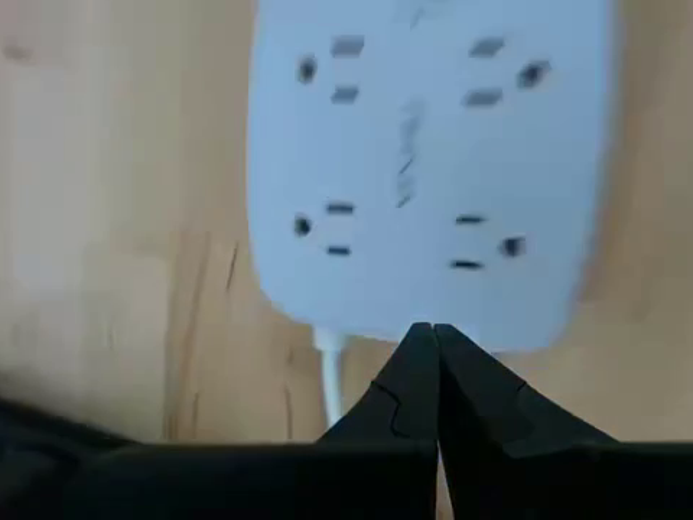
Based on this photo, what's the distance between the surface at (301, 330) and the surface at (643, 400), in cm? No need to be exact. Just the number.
15
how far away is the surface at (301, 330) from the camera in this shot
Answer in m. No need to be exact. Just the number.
0.22
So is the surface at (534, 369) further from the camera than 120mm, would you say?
Yes
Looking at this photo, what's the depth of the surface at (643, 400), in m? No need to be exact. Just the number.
0.18
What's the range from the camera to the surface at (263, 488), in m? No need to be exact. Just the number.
0.04
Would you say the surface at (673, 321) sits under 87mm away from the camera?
No
